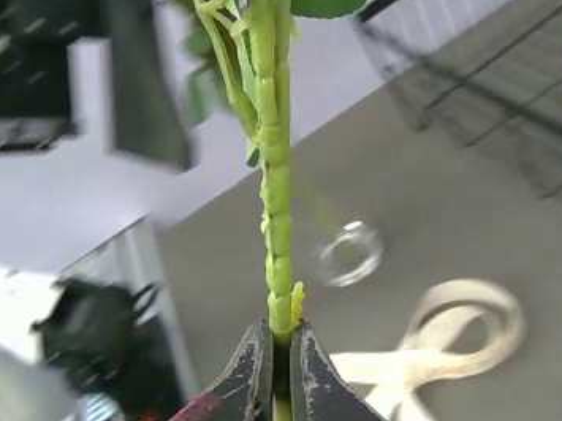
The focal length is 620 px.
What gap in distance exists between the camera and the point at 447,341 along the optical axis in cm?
50.2

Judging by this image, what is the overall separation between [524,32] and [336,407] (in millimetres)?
739

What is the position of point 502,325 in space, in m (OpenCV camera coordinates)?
(0.178, 0.092, 0.486)

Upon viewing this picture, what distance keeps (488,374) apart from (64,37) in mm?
375

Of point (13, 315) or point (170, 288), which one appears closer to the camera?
point (13, 315)

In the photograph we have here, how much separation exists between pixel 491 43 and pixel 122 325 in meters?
0.535

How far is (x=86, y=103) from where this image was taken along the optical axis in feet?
2.535

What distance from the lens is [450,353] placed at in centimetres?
49.4

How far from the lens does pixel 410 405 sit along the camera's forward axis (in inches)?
18.58

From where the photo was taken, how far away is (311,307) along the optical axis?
1.987ft

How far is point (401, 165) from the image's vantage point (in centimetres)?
68.7

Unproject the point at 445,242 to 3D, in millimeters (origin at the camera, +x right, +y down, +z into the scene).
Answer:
(155, 31, 578)

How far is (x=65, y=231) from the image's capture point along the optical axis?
855 millimetres

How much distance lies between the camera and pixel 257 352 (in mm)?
121

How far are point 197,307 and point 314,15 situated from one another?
1.952 ft

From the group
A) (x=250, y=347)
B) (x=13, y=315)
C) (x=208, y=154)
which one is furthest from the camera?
(x=208, y=154)

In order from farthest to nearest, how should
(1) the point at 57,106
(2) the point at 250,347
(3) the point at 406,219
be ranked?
(3) the point at 406,219, (1) the point at 57,106, (2) the point at 250,347

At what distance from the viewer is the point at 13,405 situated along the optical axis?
727mm

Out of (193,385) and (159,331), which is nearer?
(193,385)

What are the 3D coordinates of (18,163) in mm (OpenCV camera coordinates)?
(-327, -57, 787)

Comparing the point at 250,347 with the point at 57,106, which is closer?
the point at 250,347

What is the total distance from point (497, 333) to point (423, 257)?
117 mm

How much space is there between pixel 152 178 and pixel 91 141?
0.094m
